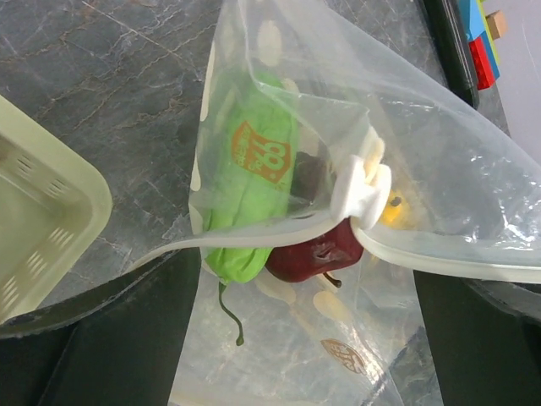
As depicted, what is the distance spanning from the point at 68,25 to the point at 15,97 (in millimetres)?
53

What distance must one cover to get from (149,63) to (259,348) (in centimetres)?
22.3

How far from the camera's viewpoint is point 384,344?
0.368m

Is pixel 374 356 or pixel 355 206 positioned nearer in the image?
pixel 355 206

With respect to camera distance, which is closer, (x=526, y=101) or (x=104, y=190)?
(x=104, y=190)

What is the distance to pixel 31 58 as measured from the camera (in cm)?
21.9

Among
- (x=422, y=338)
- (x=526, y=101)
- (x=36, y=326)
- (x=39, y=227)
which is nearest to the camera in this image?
(x=36, y=326)

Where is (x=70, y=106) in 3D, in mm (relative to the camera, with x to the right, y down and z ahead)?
(-117, -57, 228)

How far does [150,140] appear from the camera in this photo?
25.2 cm

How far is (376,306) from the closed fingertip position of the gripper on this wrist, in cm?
25.1

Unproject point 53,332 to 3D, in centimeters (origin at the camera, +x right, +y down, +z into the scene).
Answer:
(-3.8, 2.3, 6.9)

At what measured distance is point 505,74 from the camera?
523mm

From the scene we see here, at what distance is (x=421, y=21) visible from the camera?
415 millimetres

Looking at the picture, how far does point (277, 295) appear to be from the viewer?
0.301 metres

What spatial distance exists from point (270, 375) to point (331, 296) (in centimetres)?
8.6

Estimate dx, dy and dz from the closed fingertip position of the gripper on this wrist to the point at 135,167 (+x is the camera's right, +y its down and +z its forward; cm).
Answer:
(-10.1, -4.2, 9.8)

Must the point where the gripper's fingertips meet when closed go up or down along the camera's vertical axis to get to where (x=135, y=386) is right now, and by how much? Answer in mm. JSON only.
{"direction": "down", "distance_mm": 28}

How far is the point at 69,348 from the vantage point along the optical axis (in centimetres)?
7.2

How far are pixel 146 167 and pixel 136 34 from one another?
8.7cm

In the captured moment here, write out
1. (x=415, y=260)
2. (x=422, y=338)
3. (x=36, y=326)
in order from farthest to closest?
(x=422, y=338), (x=415, y=260), (x=36, y=326)

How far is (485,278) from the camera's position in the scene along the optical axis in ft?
0.315

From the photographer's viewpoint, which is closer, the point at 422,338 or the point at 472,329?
the point at 472,329

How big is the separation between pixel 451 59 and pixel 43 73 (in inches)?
16.26

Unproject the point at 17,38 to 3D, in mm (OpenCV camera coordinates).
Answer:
(-138, -90, 216)

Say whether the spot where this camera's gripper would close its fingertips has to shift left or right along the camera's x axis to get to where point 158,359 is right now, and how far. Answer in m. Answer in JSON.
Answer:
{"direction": "left", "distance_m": 0.048}

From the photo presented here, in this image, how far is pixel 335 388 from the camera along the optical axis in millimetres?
331

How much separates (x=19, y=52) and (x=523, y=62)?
599mm
